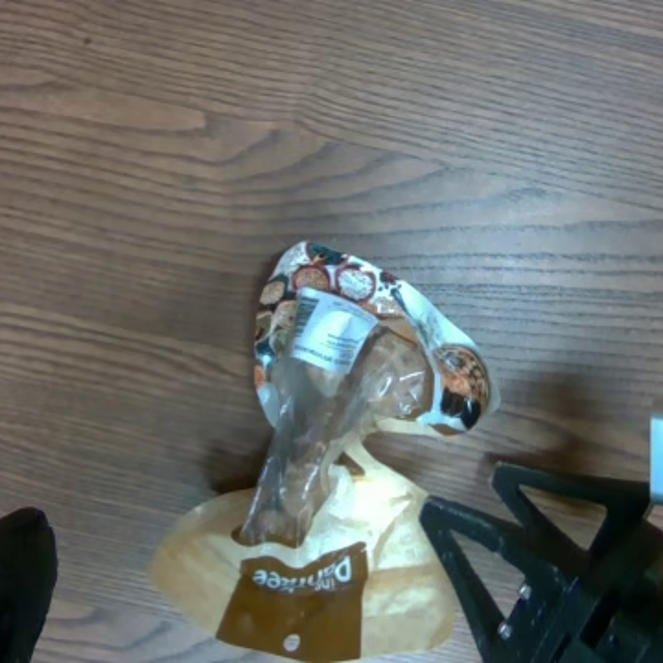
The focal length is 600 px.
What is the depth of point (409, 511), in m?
0.305
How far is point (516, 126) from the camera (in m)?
0.322
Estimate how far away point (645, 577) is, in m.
0.225
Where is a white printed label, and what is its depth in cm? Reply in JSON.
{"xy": [332, 328], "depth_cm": 29.0}
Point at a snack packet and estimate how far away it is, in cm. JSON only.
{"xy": [295, 564], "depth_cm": 28.8}
